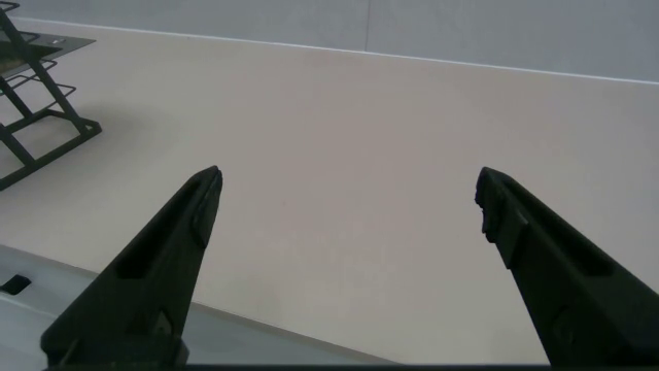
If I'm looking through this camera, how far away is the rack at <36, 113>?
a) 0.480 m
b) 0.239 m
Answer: a
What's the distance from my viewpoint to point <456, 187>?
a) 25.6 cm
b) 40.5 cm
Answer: b
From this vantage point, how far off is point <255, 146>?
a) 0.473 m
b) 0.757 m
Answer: a
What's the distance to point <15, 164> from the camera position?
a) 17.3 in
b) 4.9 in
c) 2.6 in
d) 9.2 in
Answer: a
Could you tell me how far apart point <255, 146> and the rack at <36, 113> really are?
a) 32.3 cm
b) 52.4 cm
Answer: a
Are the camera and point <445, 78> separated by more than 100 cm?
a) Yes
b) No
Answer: b
